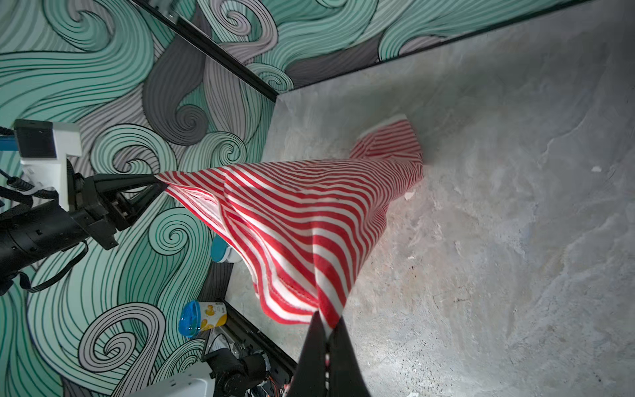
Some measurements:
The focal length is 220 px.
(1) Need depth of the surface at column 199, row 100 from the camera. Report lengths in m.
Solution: 0.693 m
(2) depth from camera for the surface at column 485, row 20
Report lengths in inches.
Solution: 17.0 in
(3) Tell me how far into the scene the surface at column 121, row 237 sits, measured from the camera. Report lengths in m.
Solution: 0.581 m
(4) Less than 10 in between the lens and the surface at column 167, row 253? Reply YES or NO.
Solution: NO
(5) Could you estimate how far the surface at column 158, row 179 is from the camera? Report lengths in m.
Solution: 0.336 m
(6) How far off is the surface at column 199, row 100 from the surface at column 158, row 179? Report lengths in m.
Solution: 0.461 m
